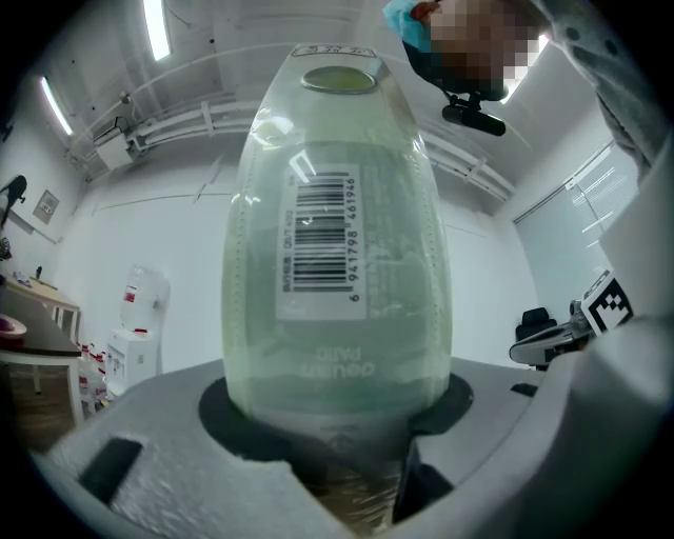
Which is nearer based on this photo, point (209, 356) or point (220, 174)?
point (209, 356)

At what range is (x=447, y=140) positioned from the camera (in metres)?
1.192

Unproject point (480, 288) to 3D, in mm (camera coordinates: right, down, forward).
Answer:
(1518, 204, 1353)

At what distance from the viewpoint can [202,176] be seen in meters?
1.240

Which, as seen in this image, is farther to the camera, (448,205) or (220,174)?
(448,205)

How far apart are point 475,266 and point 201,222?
8.933 ft

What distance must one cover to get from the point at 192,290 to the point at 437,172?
10.257 feet

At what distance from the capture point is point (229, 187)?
4.053ft

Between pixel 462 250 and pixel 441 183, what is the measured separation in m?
1.076

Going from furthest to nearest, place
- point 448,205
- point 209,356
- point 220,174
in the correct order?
point 448,205
point 220,174
point 209,356

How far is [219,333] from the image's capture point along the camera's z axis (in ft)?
2.786

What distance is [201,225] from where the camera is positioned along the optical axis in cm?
106.3

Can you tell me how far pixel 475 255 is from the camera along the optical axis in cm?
150.4

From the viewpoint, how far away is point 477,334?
1167 mm

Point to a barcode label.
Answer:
(321, 243)

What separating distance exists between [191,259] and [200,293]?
29.8cm

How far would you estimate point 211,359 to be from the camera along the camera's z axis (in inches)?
30.74

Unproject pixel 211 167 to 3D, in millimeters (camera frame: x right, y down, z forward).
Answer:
(-1384, -1117, 1283)
